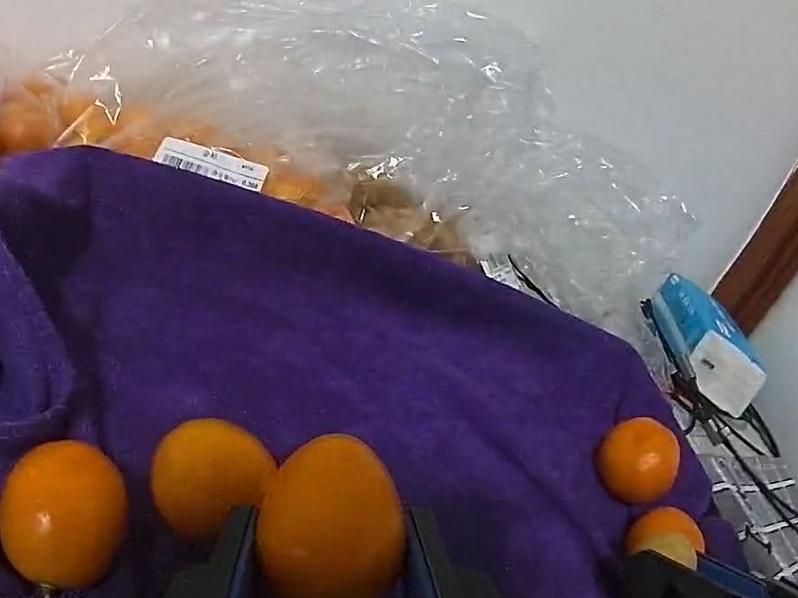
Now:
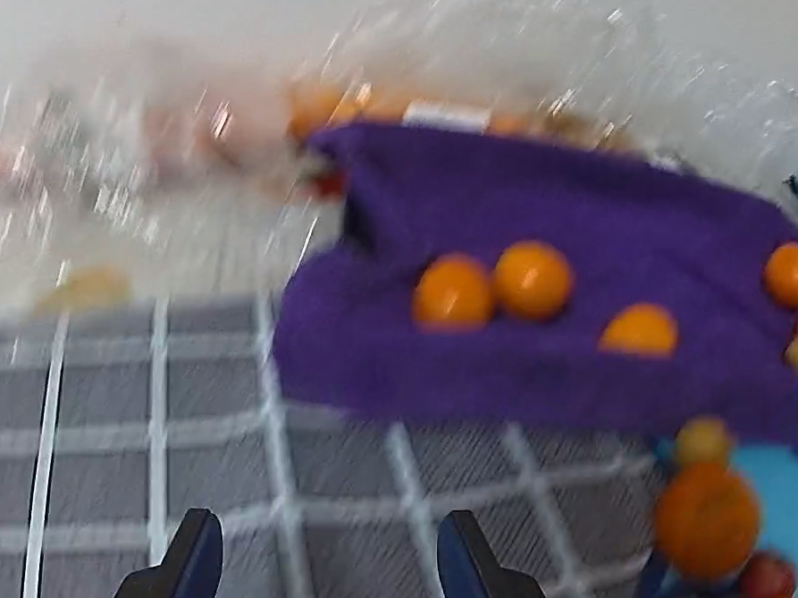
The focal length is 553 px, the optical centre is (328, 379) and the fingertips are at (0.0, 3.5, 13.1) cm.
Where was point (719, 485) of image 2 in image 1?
out of view
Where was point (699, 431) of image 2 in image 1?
out of view
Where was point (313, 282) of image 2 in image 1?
out of view
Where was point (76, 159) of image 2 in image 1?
out of view
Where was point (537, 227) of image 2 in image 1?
[290, 352]
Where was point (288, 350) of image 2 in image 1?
out of view
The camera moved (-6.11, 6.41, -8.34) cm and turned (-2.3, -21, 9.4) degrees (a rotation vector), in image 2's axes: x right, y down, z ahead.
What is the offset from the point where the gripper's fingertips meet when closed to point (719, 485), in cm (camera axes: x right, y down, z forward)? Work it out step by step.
In image 1: out of view, so can't triangulate
Depth ≈ 14.8 cm
Right of the camera ≈ 13.0 cm
Down from the camera ≈ 3.6 cm
From the fingertips = (right, down, depth) - fingertips = (13.0, 3.6, 14.8) - (0.0, 3.5, 13.1) = (13.0, 0.1, 1.7) cm
Between the fingers? no
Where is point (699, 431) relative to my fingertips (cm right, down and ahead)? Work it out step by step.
In image 1: out of view, so can't triangulate
Depth ≈ 17.5 cm
Right of the camera ≈ 14.1 cm
Down from the camera ≈ 2.0 cm
From the fingertips = (right, down, depth) - fingertips = (14.1, 2.0, 17.5) - (0.0, 3.5, 13.1) = (14.1, -1.5, 4.4) cm
Between the fingers? no
